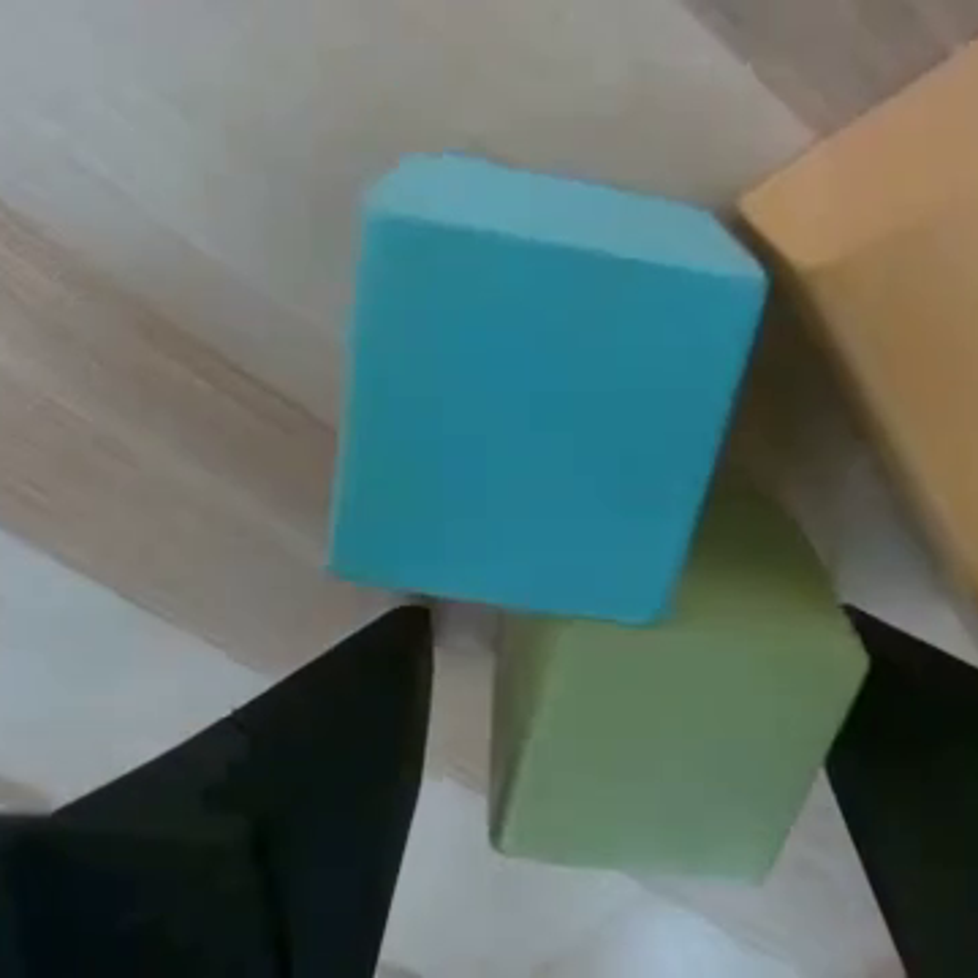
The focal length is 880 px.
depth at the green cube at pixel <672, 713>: 8.1 centimeters
